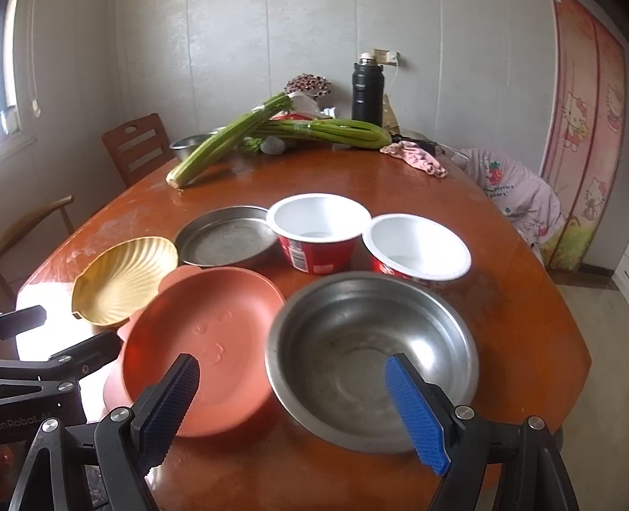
Compute the norm of the vector from point (x=487, y=263) to the steel bowl @ (x=371, y=361). (Unit: centimetres) Number only.
24.0
In this picture, how far from the camera is point (x=327, y=105) in centimetres? Number only.
116.1
Compare the depth of the steel bowl @ (x=371, y=361) and point (x=239, y=499). Which is farther?
steel bowl @ (x=371, y=361)
If I'm looking through this camera, how far away is point (x=446, y=172) in centimetres? Number only.
59.9
What's the depth of point (x=487, y=263) in this frame in centimetres? Number only.
32.4
Would point (x=218, y=412) be more than 40 centimeters from the camera in this shot?
no
Tell me the distance from the viewpoint to point (x=430, y=255). (Unit: centimetres) Number only.
29.0
